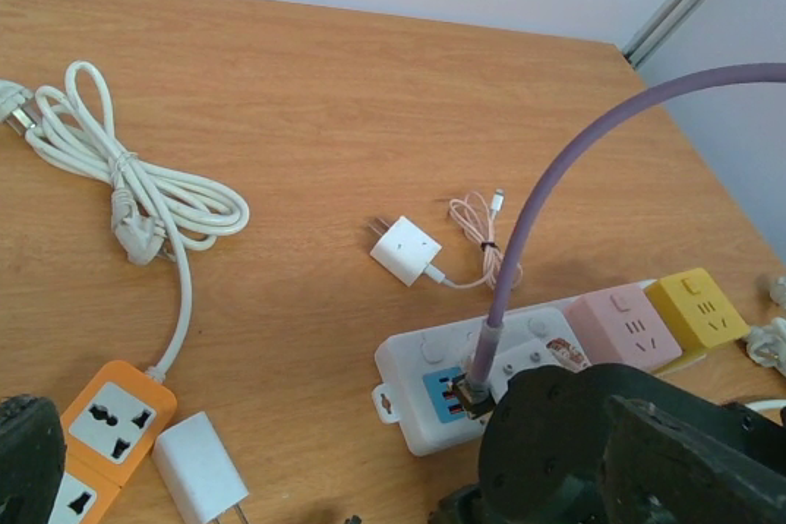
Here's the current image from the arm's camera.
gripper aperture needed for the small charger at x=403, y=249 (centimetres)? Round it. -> Just about 4 cm.
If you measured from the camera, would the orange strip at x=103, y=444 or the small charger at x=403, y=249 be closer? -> The nearer one is the orange strip.
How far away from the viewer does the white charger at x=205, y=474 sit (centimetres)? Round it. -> Maybe 29 cm.
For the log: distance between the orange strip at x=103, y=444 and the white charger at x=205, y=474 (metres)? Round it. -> Estimated: 0.06 m.
